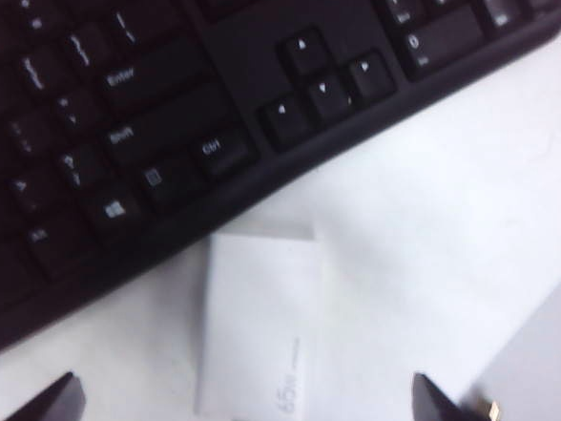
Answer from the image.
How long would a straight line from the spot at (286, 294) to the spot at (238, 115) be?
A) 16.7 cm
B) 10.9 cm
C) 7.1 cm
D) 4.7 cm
C
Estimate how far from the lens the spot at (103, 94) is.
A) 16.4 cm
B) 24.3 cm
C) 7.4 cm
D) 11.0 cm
A
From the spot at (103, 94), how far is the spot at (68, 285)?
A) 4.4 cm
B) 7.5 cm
B
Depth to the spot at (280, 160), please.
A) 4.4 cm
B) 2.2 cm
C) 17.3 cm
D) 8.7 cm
C
